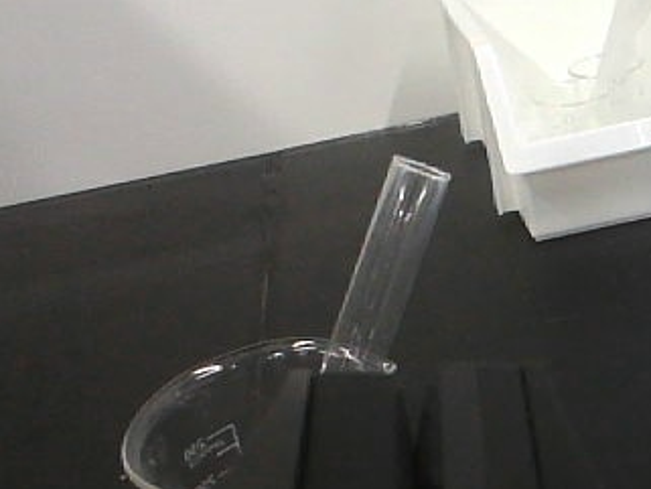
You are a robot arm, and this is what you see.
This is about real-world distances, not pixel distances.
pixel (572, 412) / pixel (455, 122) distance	15.6 inches
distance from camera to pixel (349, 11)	30.6 inches
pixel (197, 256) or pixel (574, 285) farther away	pixel (197, 256)
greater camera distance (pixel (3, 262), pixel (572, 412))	pixel (3, 262)
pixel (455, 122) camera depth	30.8 inches
